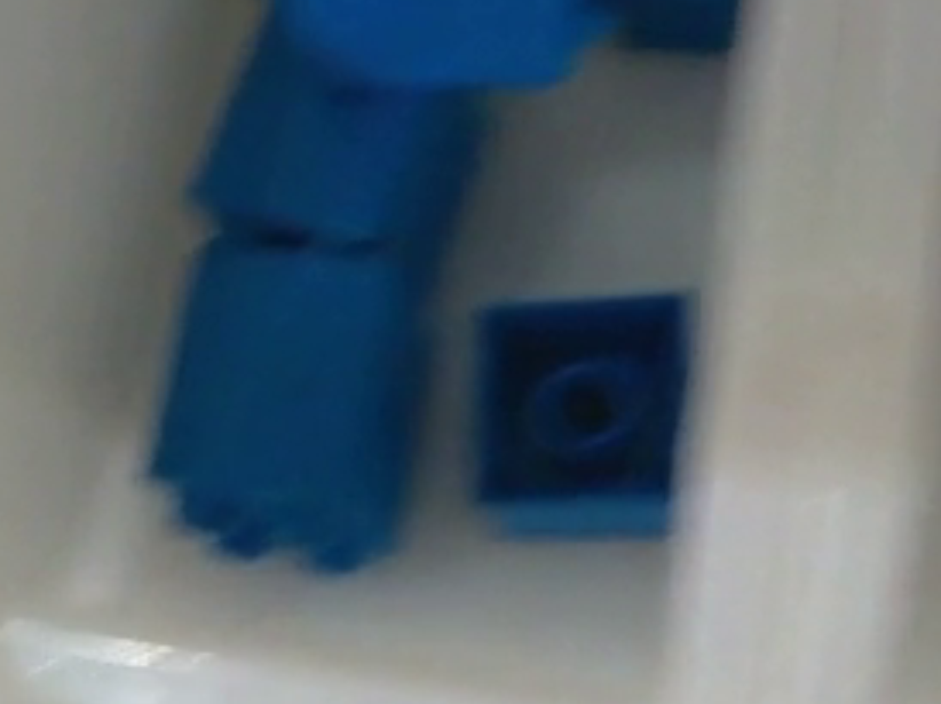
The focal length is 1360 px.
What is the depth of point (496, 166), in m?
0.23
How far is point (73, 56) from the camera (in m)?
0.20
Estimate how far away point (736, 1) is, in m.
0.21
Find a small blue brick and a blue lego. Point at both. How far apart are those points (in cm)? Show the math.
Small blue brick: at (331, 163), depth ≈ 20.3 cm
Blue lego: at (585, 379), depth ≈ 19.4 cm
Offset across the image ≈ 5.0 cm
Depth offset = 20.3 - 19.4 = 0.9 cm
Distance = √(offset across the image² + depth offset²) = √(5.0² + 0.9²) = 5.1 cm
